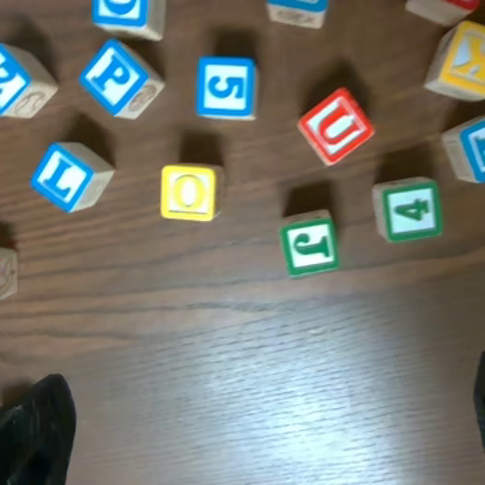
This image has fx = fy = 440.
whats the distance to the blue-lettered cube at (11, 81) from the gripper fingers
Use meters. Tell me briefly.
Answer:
The gap is 0.240 m.
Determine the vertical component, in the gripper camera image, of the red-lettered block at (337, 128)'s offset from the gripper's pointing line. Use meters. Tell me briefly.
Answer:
Shift 0.028 m up to line up.
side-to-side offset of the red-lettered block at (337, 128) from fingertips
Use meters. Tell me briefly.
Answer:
My estimate is 0.041 m to the right.
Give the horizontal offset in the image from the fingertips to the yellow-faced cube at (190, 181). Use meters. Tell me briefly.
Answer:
Approximately 0.040 m to the left.
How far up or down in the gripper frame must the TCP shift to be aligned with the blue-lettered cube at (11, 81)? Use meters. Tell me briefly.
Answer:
It's 0.051 m up.
